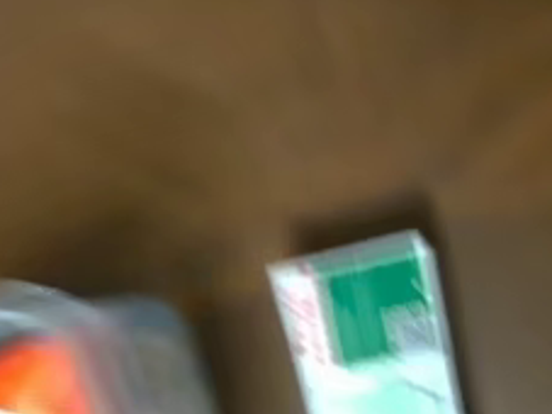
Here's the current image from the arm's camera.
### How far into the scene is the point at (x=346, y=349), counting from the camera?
Approx. 25.0 cm.

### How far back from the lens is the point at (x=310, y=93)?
Approx. 28.4 cm.

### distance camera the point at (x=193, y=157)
Approx. 29.5 cm.

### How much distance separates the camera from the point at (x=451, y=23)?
Approx. 27.2 cm.

